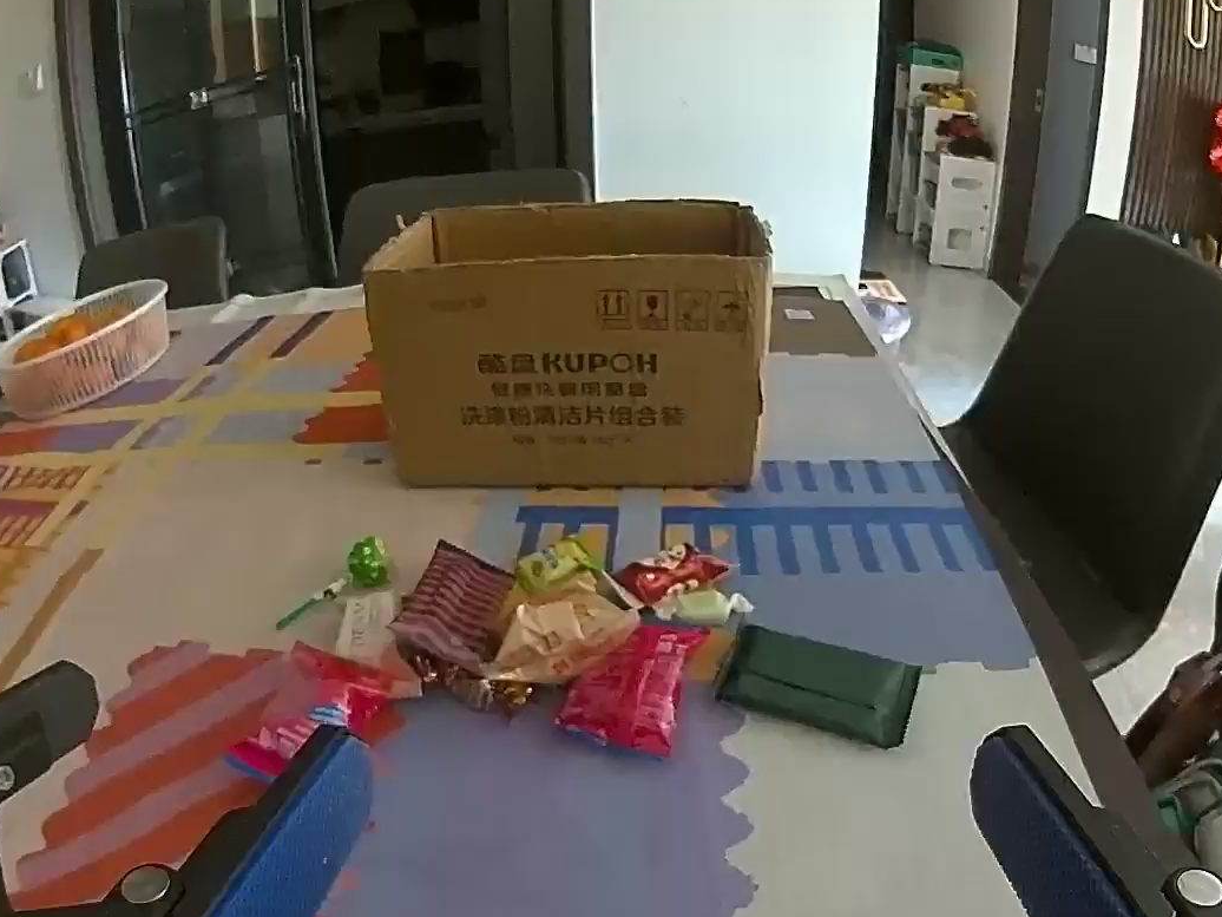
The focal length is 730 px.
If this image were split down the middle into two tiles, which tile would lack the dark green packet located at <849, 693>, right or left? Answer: left
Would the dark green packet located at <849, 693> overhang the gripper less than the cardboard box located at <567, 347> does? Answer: yes
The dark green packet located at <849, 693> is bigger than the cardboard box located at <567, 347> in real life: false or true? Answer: false
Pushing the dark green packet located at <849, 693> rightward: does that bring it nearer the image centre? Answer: no
